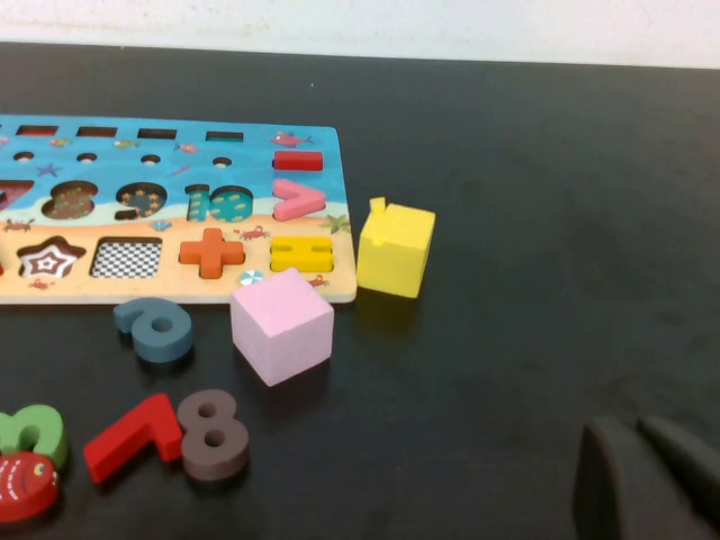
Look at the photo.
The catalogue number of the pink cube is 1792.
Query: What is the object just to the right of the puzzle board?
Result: A yellow cube
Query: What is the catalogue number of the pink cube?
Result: The pink cube's catalogue number is 1792.
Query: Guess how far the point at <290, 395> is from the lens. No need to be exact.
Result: 11 inches.
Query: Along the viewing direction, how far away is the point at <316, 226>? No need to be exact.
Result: 14 inches.
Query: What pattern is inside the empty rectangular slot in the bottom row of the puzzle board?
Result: A black and white checkered pattern
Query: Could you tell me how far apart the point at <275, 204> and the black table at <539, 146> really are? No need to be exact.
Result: 8 inches.
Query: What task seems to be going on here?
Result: Loose number and shape pieces seem to be getting sorted into a puzzle board.
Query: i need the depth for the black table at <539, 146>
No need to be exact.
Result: 18 inches.
